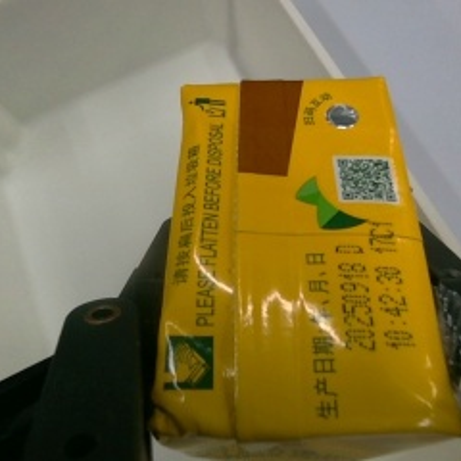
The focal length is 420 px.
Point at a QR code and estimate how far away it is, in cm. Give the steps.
Location: (365, 173)
Edges: (337, 179), (394, 179)
Size in pixels = 394 - 337 = 57 px
Actual size ≈ 1.1 cm
Depth = focal length * actual size / size in pixels = 420 * 1.1 / 57 = 8.1 cm
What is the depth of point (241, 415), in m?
0.06
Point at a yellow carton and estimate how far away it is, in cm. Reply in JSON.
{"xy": [300, 350], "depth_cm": 6.7}
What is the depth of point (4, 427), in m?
0.06
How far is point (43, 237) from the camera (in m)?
0.25
